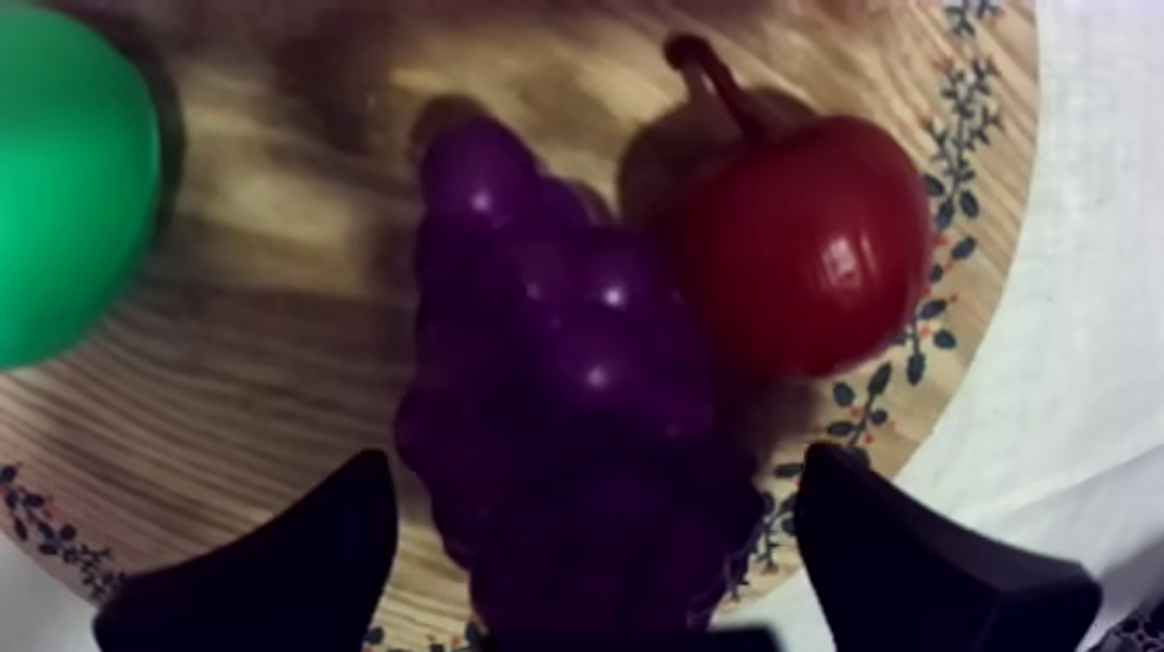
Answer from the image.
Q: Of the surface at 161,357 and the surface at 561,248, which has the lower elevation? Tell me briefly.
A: It's the surface at 161,357.
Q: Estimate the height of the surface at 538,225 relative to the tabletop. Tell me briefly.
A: It's 1.5 inches up.
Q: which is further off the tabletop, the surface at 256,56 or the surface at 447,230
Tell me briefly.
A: The surface at 447,230 is higher.
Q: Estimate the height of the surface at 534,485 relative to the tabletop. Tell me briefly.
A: It's 2.0 inches up.
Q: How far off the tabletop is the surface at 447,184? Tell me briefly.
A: Its height is 1.4 inches.
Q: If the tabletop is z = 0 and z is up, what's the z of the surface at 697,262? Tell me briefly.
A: It's 1.5 inches up.
